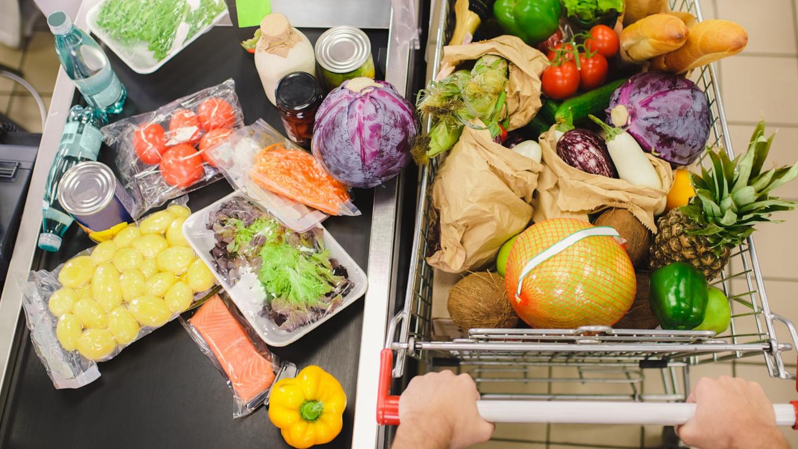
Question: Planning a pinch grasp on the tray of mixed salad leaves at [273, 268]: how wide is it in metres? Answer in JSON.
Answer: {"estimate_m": 0.154}

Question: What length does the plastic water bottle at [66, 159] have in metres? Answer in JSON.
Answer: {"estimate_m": 0.212}

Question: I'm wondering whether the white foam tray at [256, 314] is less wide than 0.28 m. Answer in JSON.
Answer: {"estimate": true}

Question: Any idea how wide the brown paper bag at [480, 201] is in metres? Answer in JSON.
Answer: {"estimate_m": 0.137}

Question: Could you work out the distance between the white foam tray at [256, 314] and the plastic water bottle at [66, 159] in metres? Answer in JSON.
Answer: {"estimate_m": 0.362}

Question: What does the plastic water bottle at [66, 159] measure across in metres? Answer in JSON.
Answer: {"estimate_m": 0.061}

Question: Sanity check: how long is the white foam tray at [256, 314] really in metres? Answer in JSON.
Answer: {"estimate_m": 0.239}

